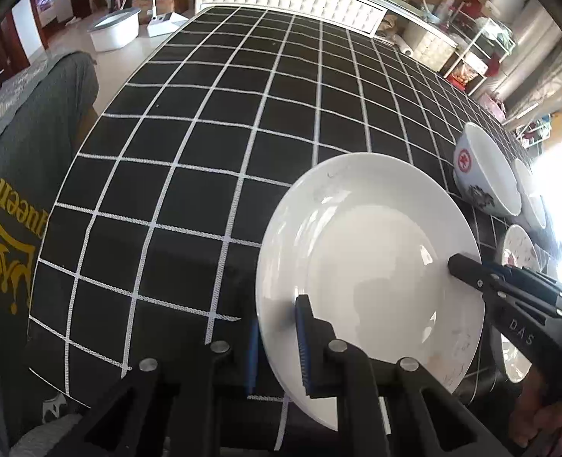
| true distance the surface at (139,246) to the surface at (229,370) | 10.4 cm |
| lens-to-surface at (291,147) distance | 17.8 cm |
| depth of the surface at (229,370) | 6.5 cm |
